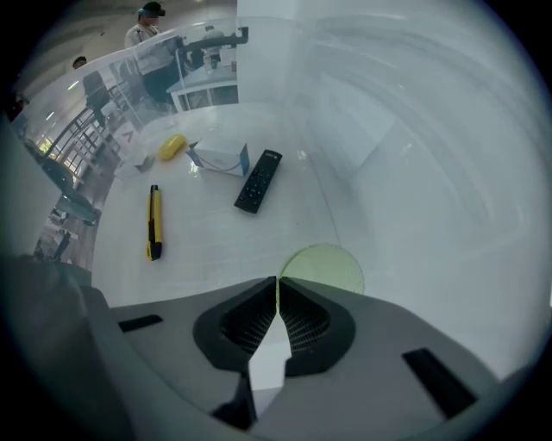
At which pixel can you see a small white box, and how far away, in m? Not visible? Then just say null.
220,158, 0.238 metres
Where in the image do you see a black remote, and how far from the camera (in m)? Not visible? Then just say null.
259,180, 0.267 metres
